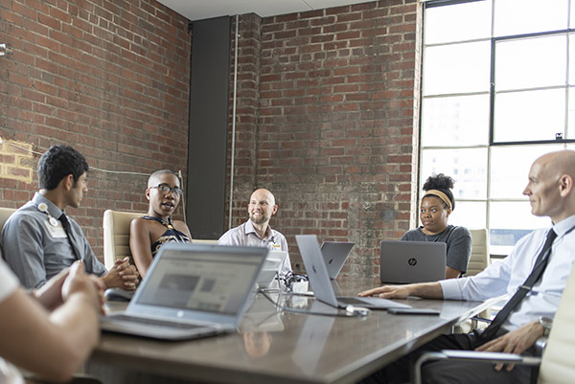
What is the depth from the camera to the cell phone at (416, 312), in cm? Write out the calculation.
Opposite edges: (387, 311), (440, 312)
Actual size parallel to the image plane: about 19.3 cm
Size in the image = sqrt((440 - 387)^2 + (312 - 311)^2) = 53 px
Focal length: about 590 px
Distance from the camera = focal length * actual size / size in the image = 590 * 19.3 / 53 = 214.8 cm
